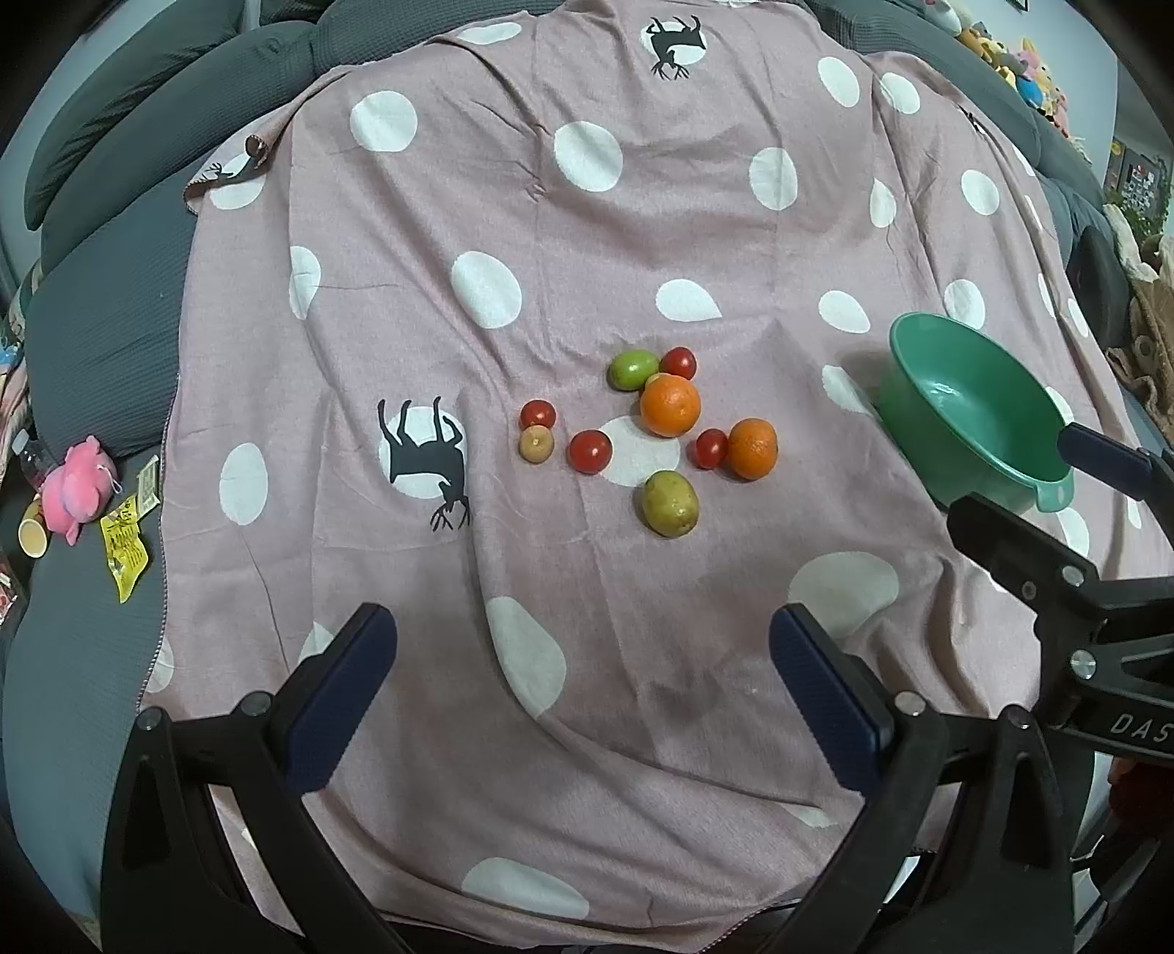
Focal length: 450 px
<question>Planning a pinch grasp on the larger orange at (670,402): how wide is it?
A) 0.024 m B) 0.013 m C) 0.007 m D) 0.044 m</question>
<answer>D)</answer>
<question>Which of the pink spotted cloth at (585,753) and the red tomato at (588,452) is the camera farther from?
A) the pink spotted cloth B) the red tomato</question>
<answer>B)</answer>
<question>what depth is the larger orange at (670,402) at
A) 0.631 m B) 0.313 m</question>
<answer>B)</answer>
